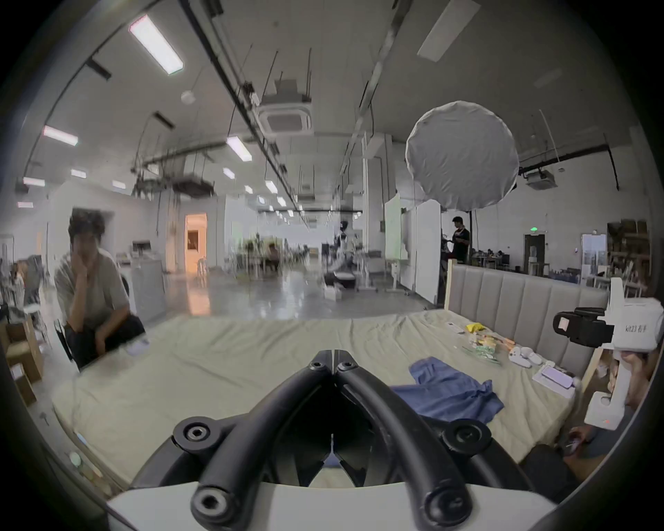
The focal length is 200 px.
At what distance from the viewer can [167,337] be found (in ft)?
2.426

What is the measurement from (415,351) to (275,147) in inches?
327.08

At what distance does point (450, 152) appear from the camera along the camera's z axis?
1.028 meters

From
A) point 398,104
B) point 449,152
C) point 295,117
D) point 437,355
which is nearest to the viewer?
point 437,355

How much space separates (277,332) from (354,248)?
3.552 metres

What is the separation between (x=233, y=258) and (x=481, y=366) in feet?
23.123

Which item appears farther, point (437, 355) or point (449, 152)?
point (449, 152)

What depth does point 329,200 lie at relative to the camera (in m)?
8.157

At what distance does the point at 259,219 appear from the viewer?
7.529m

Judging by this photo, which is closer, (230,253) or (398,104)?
(398,104)

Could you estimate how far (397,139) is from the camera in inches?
238.56

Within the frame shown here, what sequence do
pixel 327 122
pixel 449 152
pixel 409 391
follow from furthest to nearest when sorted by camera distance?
1. pixel 327 122
2. pixel 449 152
3. pixel 409 391

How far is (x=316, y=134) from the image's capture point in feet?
19.734

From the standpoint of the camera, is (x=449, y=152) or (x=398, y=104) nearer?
(x=449, y=152)

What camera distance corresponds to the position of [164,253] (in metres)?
5.385

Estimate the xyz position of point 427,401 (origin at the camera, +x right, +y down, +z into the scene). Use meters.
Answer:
(0.290, 0.409, 0.458)

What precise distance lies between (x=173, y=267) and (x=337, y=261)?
618.8 cm

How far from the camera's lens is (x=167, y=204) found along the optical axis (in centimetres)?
538.3

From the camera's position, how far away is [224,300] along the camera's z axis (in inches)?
126.14

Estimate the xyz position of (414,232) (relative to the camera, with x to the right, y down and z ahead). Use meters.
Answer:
(1.657, -0.689, 3.695)

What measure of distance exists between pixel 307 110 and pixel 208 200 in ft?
18.580

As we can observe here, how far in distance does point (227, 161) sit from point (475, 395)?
8.963 metres

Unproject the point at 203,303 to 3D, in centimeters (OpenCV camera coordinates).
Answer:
(-226.2, 64.2, 294.0)
